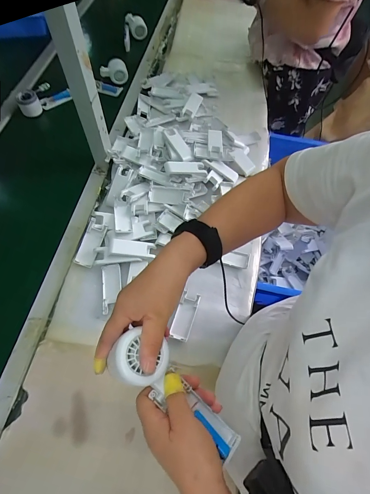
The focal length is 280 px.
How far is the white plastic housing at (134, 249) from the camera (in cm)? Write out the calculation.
Edge pixels: (108, 249), (155, 255)
Physical size ≈ 10.3 cm
Size in the image = √((155 - 108)² + (255 - 249)²) = 47 px
Distance = focal length × physical size / size in the image = 280 × 10.3 / 47 = 61.4 cm
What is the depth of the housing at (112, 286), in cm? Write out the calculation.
Edge pixels: (105, 265), (106, 315)
Physical size ≈ 10.6 cm
Size in the image = √((106 - 105)² + (315 - 265)²) = 50 px
Distance = focal length × physical size / size in the image = 280 × 10.6 / 50 = 59.4 cm
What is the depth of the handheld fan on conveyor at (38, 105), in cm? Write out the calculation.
Edge pixels: (19, 108), (68, 89)
Physical size ≈ 15.1 cm
Size in the image = √((68 - 19)² + (108 - 89)²) = 53 px
Distance = focal length × physical size / size in the image = 280 × 15.1 / 53 = 79.8 cm
